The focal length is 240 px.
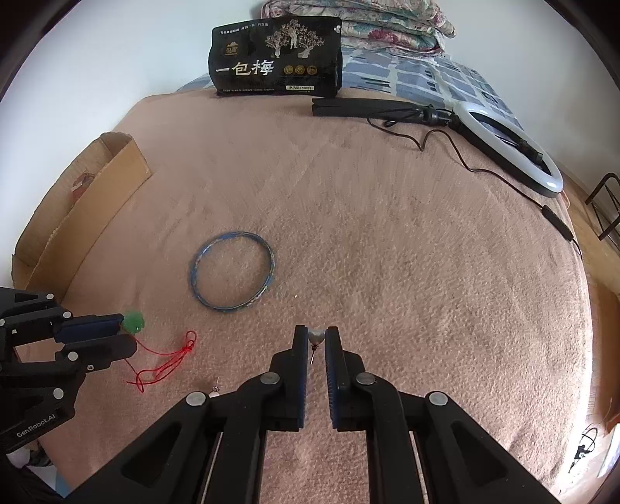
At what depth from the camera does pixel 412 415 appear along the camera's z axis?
6.5 cm

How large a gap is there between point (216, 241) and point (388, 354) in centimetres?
16.4

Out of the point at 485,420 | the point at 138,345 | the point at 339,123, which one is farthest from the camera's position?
the point at 339,123

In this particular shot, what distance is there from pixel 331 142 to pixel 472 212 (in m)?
0.18

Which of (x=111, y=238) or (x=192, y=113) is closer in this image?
(x=111, y=238)

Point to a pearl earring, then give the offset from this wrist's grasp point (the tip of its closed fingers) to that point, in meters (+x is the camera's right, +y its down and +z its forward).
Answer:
[316, 336], offset (0.002, 0.001, 0.002)

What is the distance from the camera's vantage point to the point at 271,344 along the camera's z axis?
0.15 meters

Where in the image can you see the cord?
[186, 349]

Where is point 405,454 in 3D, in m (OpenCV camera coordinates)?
(0.025, 0.048, 0.045)

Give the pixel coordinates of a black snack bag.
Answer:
[276, 58]

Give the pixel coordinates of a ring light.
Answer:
(512, 148)

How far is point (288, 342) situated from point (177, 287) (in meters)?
0.10

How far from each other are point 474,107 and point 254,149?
0.44m

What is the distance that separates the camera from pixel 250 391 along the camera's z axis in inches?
2.85

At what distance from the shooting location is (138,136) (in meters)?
0.32

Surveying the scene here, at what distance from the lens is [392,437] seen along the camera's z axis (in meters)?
0.05

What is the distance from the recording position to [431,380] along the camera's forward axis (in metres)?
0.14

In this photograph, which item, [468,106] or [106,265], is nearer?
[106,265]

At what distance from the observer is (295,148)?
25.0 centimetres

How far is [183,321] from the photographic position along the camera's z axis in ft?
0.53

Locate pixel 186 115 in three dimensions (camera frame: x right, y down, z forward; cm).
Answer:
(-22.6, -27.9, 32.3)
